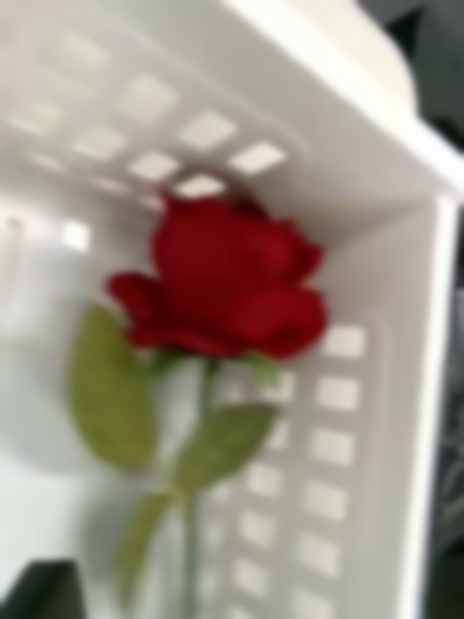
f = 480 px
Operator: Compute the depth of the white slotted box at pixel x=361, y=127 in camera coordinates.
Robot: 167 millimetres
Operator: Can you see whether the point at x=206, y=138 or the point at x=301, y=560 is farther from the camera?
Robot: the point at x=301, y=560
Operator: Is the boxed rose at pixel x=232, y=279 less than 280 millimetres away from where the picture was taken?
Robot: yep
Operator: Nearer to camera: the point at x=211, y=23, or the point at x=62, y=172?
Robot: the point at x=211, y=23
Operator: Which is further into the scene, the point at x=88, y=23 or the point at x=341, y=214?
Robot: the point at x=341, y=214
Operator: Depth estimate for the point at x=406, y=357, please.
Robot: 208 millimetres
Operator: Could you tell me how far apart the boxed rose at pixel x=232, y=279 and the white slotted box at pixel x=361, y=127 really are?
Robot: 75 millimetres
